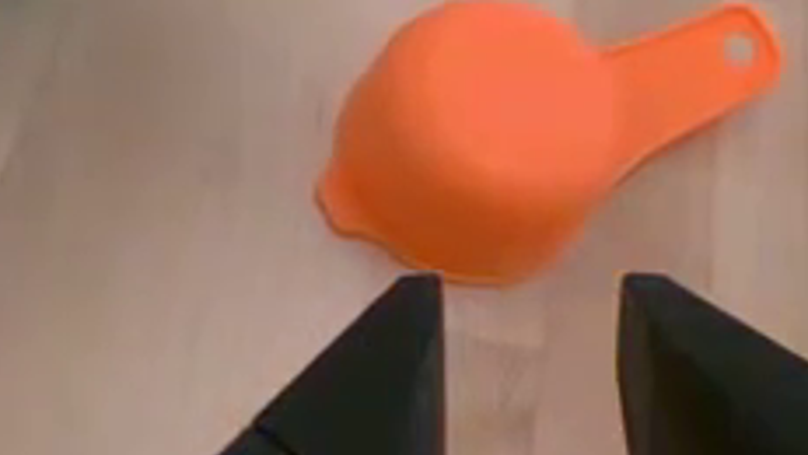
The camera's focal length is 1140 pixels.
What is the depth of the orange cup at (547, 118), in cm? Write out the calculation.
Real size ≈ 6.2 cm
Opposite edges: (455, 1), (606, 194)
Size in pixels = sqrt((606 - 455)^2 + (194 - 1)^2) = 245 px
Distance = focal length * real size / size in pixels = 1140 * 6.2 / 245 = 28.8 cm
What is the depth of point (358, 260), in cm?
29.3
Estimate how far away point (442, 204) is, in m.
0.275
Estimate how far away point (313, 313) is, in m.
0.283
